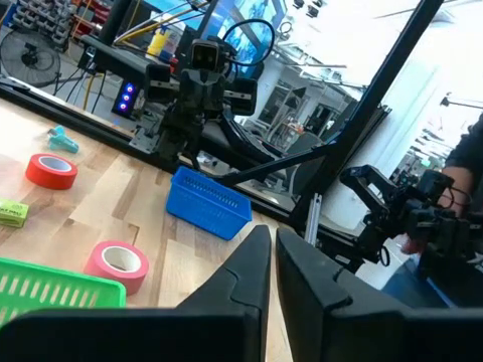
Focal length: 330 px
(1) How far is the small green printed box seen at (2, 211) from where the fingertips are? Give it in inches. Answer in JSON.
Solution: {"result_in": 15.3}
